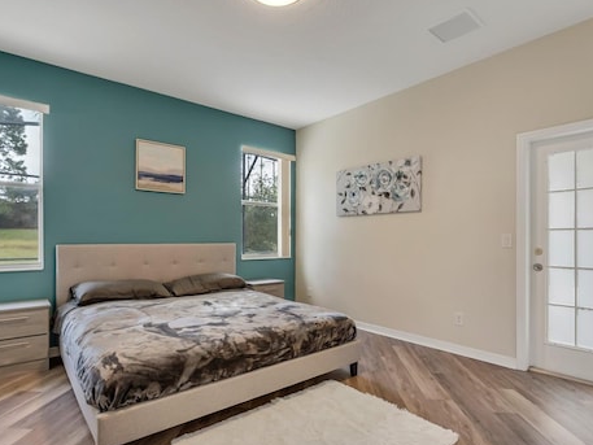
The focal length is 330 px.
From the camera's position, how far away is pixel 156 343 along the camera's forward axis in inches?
73.1

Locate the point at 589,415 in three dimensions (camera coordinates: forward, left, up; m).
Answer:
(2.14, -1.87, -1.25)

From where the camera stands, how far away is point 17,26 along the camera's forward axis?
2582 millimetres

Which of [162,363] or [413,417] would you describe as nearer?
[162,363]

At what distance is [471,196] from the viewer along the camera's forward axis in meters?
3.29

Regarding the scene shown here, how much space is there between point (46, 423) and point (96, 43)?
289 cm

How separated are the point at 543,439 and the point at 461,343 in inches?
55.6

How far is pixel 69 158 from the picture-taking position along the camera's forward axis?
323cm

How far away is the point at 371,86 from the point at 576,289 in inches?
106

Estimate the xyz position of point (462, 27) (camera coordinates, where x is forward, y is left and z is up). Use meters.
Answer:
(2.73, -1.28, 1.50)

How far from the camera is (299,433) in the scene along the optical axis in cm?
185

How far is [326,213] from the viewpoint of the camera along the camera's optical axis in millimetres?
4709

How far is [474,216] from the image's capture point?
327 cm

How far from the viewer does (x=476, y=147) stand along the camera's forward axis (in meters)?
3.28

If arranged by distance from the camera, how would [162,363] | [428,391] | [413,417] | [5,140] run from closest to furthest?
[162,363] < [413,417] < [428,391] < [5,140]

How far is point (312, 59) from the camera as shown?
10.3 feet

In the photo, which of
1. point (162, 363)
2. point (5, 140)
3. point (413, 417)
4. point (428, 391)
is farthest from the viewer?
point (5, 140)

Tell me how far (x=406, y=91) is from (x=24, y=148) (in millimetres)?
3914

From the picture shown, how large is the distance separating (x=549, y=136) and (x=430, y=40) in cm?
127

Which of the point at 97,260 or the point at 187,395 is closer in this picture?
the point at 187,395

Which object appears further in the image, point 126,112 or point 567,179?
point 126,112

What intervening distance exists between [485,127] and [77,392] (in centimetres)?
387

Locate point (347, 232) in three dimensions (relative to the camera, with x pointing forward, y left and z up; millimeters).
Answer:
(4426, -658, -153)
